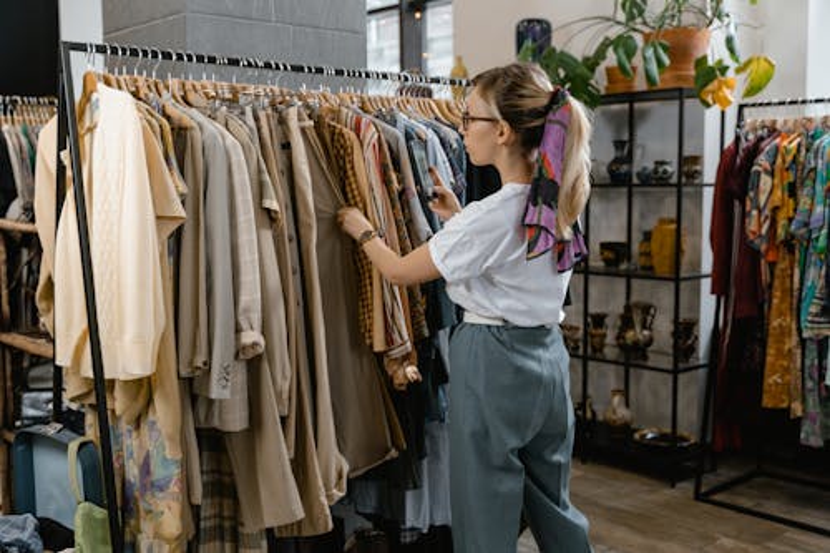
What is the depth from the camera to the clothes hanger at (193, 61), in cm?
228.5
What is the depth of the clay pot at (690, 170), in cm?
396.3
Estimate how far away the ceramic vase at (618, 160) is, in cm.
412.1
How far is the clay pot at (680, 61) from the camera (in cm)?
391.2
